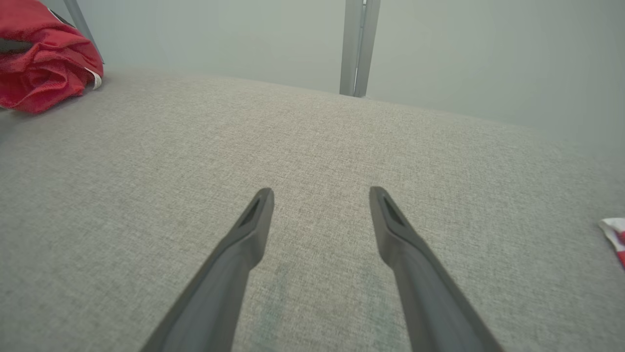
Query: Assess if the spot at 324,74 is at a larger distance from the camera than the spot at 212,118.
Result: Yes.
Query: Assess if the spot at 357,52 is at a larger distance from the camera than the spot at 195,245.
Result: Yes.
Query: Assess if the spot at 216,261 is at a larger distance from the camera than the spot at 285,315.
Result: No.
